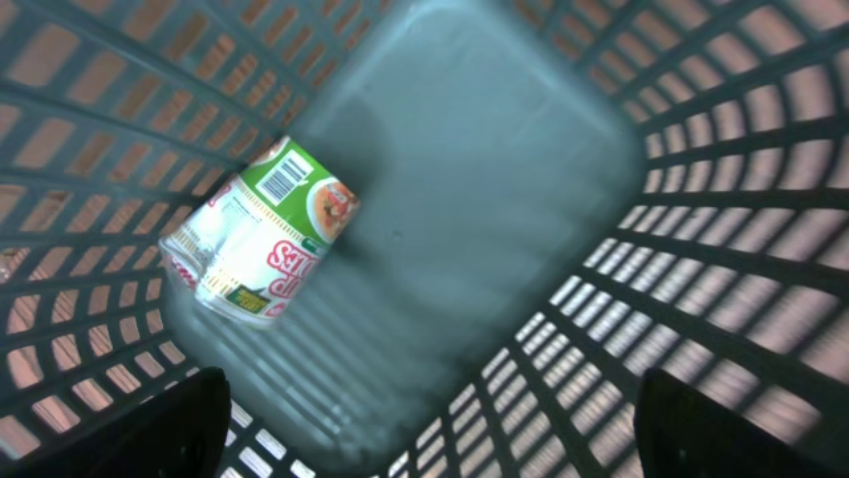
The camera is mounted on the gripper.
### Along the approach direction, how far must the gripper still advance to reach the basket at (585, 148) (centimeters)?
25.2

### In image terms, is the basket left of the end effector? Return a boolean.
false

